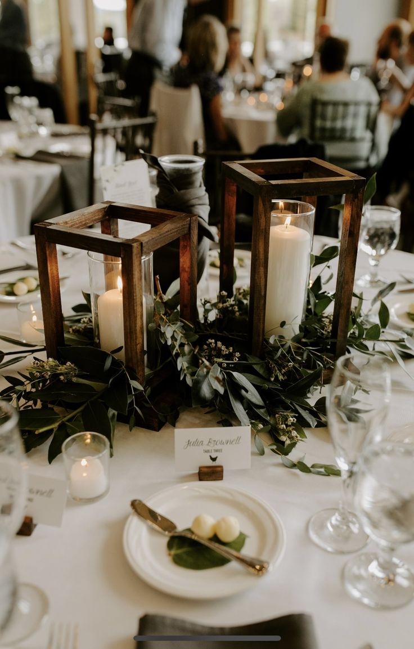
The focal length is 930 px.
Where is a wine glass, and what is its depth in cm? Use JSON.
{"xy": [349, 441], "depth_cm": 94.5}
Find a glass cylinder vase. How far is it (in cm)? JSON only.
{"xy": [288, 266], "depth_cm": 117.9}
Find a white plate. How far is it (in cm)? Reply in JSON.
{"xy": [183, 516], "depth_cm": 98.0}
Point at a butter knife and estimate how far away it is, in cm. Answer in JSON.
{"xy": [212, 545], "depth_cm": 92.6}
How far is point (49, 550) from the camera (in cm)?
94.8
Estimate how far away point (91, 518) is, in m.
0.988
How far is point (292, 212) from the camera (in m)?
1.231
